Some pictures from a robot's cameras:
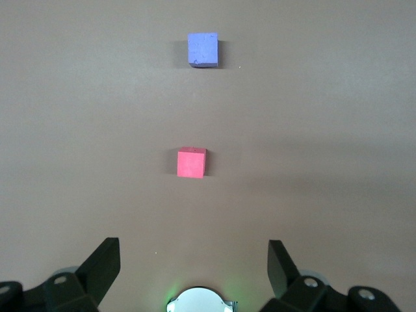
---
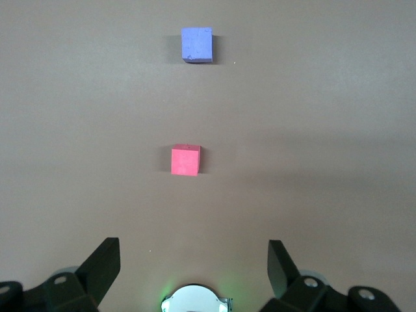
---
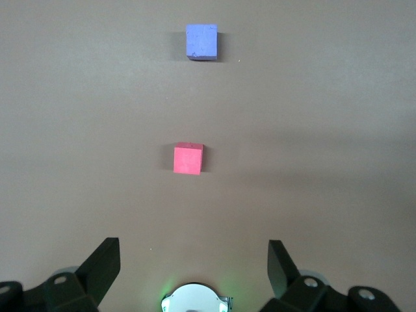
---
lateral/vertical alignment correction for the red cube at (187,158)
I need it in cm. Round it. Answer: left by 4 cm, up by 3 cm
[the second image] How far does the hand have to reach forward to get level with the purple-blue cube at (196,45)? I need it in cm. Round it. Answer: 37 cm
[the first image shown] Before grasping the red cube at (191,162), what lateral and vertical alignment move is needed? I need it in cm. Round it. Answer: left by 3 cm, up by 2 cm
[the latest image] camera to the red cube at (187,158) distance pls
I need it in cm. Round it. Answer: 56 cm
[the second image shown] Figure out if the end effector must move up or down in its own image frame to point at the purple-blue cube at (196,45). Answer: up
